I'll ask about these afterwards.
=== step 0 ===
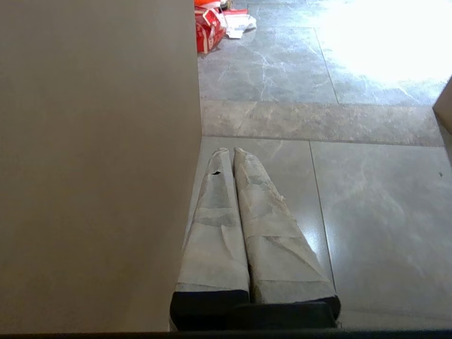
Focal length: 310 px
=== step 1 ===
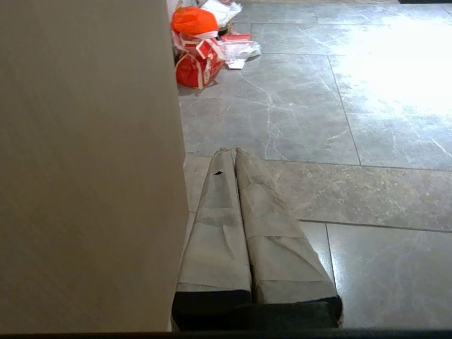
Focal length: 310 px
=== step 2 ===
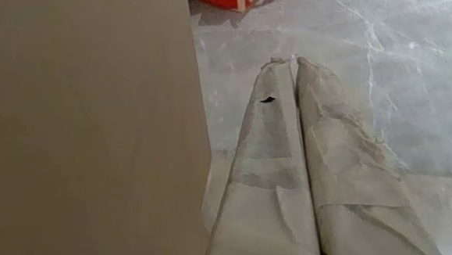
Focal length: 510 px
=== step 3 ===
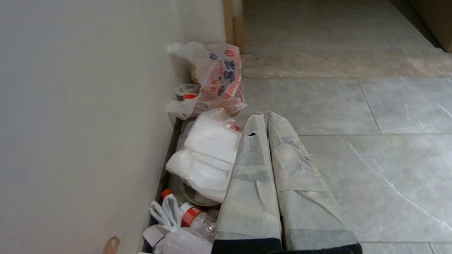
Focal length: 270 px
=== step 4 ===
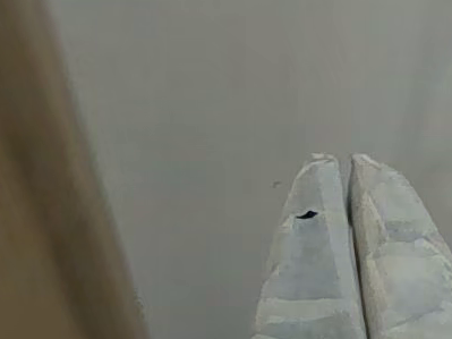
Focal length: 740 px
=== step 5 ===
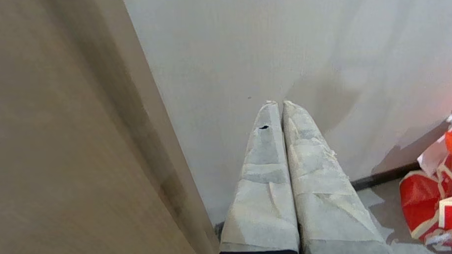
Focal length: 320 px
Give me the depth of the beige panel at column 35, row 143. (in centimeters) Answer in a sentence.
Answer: The camera's distance to the beige panel at column 35, row 143 comes out to 19 cm.
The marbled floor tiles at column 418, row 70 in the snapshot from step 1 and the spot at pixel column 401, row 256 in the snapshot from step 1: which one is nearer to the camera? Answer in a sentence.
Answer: Between the spot at pixel column 401, row 256 in the snapshot from step 1 and the marbled floor tiles at column 418, row 70 in the snapshot from step 1, the nearer to the camera turns out to be the spot at pixel column 401, row 256 in the snapshot from step 1.
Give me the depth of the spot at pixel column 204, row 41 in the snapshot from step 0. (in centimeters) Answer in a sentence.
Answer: The spot at pixel column 204, row 41 in the snapshot from step 0 is at a depth of 163 cm.
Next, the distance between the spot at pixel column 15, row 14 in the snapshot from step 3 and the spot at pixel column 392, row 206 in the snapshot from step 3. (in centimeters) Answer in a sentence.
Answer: The direct distance between the spot at pixel column 15, row 14 in the snapshot from step 3 and the spot at pixel column 392, row 206 in the snapshot from step 3 works out to 96 cm.
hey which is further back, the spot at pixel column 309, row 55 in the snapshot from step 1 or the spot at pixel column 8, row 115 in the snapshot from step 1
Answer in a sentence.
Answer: Of the spot at pixel column 309, row 55 in the snapshot from step 1 and the spot at pixel column 8, row 115 in the snapshot from step 1, the one sitting further away is the spot at pixel column 309, row 55 in the snapshot from step 1.
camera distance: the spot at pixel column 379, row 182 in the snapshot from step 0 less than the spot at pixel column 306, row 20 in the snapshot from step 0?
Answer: yes
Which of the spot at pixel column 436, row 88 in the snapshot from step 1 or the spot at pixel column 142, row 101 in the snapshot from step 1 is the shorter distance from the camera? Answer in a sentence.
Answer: Between the spot at pixel column 436, row 88 in the snapshot from step 1 and the spot at pixel column 142, row 101 in the snapshot from step 1, the one more in the foreground is the spot at pixel column 142, row 101 in the snapshot from step 1.
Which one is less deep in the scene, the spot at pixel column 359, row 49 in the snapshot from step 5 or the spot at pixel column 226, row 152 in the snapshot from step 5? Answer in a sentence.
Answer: For the spot at pixel column 359, row 49 in the snapshot from step 5 versus the spot at pixel column 226, row 152 in the snapshot from step 5, closer to the camera is the spot at pixel column 359, row 49 in the snapshot from step 5.
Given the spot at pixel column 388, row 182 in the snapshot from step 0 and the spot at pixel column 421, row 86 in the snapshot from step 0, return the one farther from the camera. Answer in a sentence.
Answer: Comparing the spot at pixel column 421, row 86 in the snapshot from step 0 and the spot at pixel column 388, row 182 in the snapshot from step 0, the more distant object is the spot at pixel column 421, row 86 in the snapshot from step 0.
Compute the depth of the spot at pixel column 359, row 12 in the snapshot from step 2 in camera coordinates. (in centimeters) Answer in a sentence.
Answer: The range from the camera to the spot at pixel column 359, row 12 in the snapshot from step 2 is 122 cm.
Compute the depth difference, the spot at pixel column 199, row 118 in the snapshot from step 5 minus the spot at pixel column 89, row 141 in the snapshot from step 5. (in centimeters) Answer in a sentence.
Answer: Along the optical axis, the spot at pixel column 199, row 118 in the snapshot from step 5 lies beyond the spot at pixel column 89, row 141 in the snapshot from step 5 by 26 cm.
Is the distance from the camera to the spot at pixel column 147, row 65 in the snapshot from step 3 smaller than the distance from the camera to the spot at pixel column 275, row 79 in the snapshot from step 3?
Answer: yes
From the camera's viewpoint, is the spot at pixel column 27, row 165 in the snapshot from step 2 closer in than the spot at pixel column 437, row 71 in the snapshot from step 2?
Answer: yes
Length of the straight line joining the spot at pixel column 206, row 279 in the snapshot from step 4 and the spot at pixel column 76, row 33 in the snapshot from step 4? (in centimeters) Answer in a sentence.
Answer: The estimated distance from the spot at pixel column 76, row 33 in the snapshot from step 4 to the spot at pixel column 206, row 279 in the snapshot from step 4 is 22 cm.
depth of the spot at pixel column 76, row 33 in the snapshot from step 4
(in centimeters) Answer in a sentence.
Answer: The depth of the spot at pixel column 76, row 33 in the snapshot from step 4 is 38 cm.
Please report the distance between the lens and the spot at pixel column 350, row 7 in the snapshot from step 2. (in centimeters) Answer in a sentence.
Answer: The distance from the camera to the spot at pixel column 350, row 7 in the snapshot from step 2 is 123 cm.
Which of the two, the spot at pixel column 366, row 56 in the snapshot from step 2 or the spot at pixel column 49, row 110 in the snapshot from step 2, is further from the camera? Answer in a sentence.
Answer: Of the spot at pixel column 366, row 56 in the snapshot from step 2 and the spot at pixel column 49, row 110 in the snapshot from step 2, the one farther from the camera is the spot at pixel column 366, row 56 in the snapshot from step 2.
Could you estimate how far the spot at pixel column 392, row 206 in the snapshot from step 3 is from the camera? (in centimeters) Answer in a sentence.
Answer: The distance between the lens and the spot at pixel column 392, row 206 in the snapshot from step 3 is 78 cm.
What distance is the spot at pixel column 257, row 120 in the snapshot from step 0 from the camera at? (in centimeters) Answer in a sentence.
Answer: The range from the camera to the spot at pixel column 257, row 120 in the snapshot from step 0 is 126 cm.
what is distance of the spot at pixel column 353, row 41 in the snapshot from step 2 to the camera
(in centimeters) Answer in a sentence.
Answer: From the lens, the spot at pixel column 353, row 41 in the snapshot from step 2 is about 115 cm away.
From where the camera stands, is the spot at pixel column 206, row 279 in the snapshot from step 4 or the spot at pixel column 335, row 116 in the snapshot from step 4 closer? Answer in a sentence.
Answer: Comparing the spot at pixel column 206, row 279 in the snapshot from step 4 and the spot at pixel column 335, row 116 in the snapshot from step 4, the smaller distance from the camera belongs to the spot at pixel column 335, row 116 in the snapshot from step 4.
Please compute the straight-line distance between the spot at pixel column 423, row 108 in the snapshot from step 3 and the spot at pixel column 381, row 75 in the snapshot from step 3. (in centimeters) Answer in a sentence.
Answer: The spot at pixel column 423, row 108 in the snapshot from step 3 and the spot at pixel column 381, row 75 in the snapshot from step 3 are 25 cm apart.
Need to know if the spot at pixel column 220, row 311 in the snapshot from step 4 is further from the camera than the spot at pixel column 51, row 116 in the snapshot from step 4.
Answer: yes
